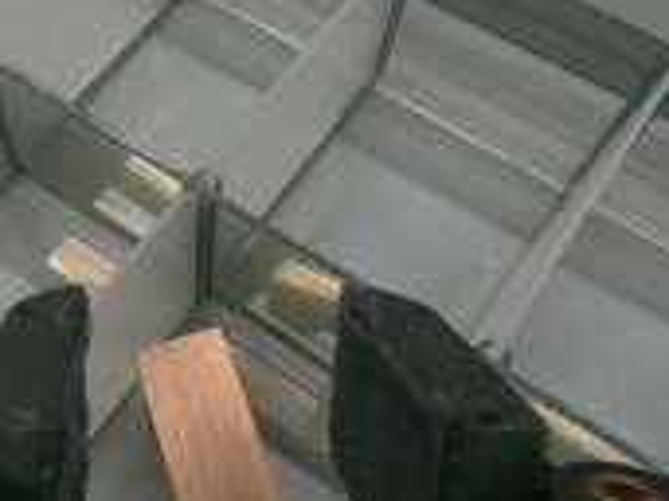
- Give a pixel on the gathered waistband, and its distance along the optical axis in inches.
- The camera can't see the gathered waistband from here.
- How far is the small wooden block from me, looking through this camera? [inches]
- 5 inches.
